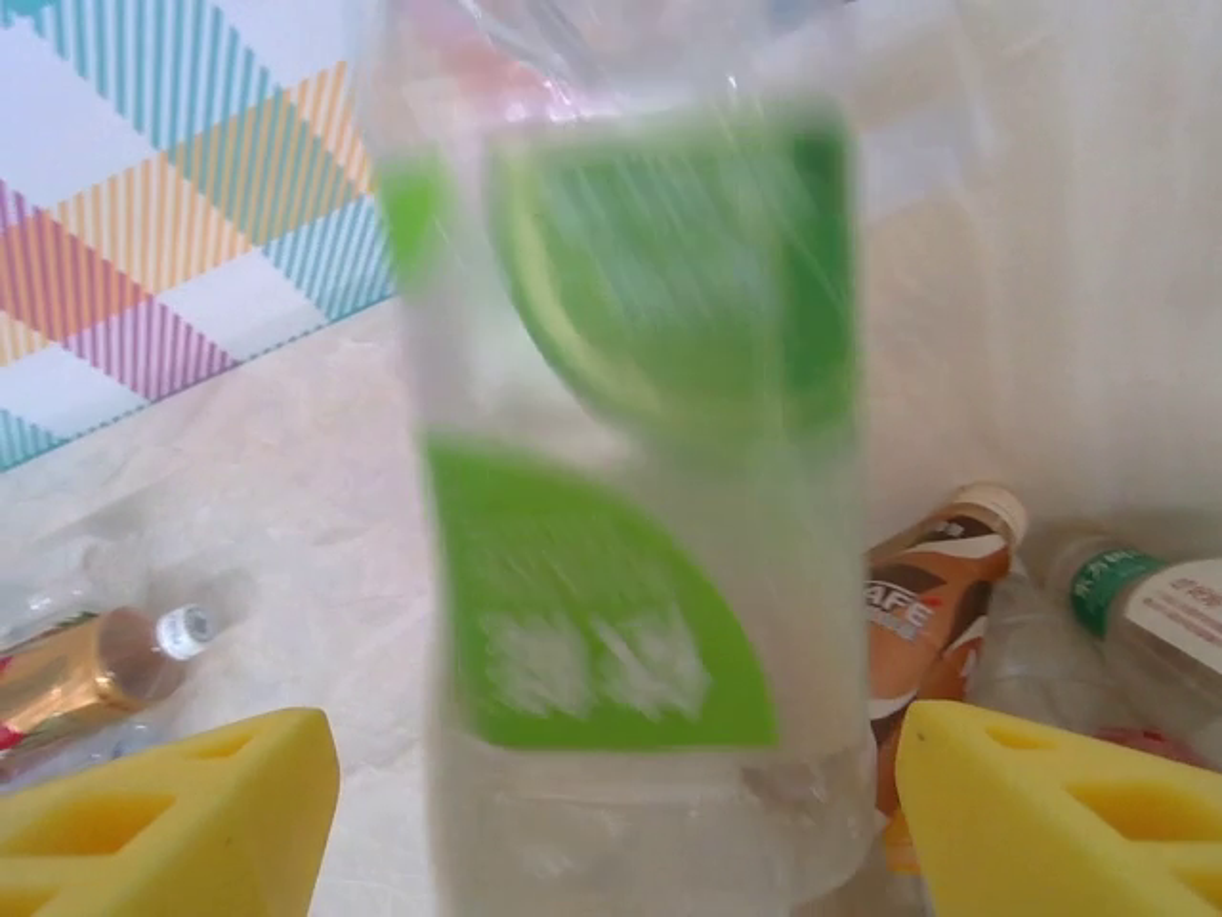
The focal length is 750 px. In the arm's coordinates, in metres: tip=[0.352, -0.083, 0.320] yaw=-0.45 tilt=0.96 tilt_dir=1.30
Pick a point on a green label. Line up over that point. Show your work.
Green label: at (1117, 568)
Spot straight below the gripper: (776, 823)
Gap right in the image ≈ 0.138 m
Gap up in the image ≈ 0.078 m
Image right, in the arm's axes = (cos(yaw), sin(yaw)) = (cos(-0.45), sin(-0.45)) = (0.900, -0.435)
Image up, in the arm's axes = (-sin(yaw), cos(yaw)) = (0.435, 0.900)
Move = gap right · image right + gap up · image up = 0.138 · (0.900, -0.435) + 0.078 · (0.435, 0.900) = (0.158, 0.010) m
New position = tip + move = (0.352, -0.083) + (0.158, 0.010) = (0.510, -0.073) m
Length of the move = √(0.158² + 0.010²) = 0.158 m
Already lined up (within 0.02 m)? 0.158 ≥ 0.02, so no
